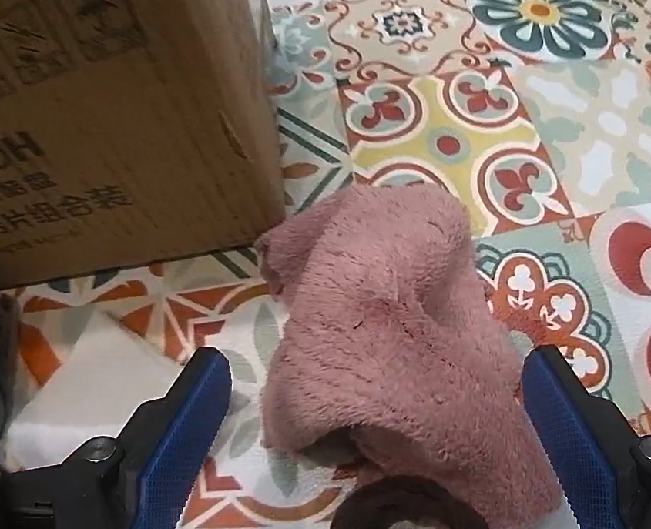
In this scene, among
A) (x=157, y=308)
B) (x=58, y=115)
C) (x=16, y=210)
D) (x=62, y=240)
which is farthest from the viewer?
(x=157, y=308)

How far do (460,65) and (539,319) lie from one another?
14.6 cm

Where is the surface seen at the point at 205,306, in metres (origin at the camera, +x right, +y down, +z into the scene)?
(-0.050, 0.018, 0.195)

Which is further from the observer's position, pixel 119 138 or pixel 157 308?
pixel 157 308

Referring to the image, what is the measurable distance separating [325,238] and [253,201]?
0.030m

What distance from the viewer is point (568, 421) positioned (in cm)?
8.8

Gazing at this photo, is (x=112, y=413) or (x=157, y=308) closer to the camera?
(x=112, y=413)

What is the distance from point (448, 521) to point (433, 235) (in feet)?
0.308

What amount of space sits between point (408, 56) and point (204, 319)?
175 mm

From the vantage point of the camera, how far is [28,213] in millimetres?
154

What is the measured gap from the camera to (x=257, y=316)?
0.622 feet

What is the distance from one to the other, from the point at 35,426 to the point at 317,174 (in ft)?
0.560

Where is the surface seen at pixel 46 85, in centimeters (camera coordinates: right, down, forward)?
(-7.6, -4.5, 10.5)

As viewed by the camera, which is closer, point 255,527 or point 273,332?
point 255,527

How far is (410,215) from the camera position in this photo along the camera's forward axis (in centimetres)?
16.5

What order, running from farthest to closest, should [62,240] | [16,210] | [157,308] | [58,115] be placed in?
[157,308] > [62,240] > [16,210] > [58,115]

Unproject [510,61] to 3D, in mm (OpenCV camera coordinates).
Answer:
(102, -112, 233)

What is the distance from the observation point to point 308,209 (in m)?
0.190

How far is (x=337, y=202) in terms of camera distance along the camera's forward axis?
18.3 centimetres

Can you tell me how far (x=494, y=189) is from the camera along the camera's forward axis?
199mm

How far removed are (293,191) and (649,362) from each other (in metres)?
0.170

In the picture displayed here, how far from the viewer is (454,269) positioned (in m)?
0.164

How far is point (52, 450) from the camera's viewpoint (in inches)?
6.37
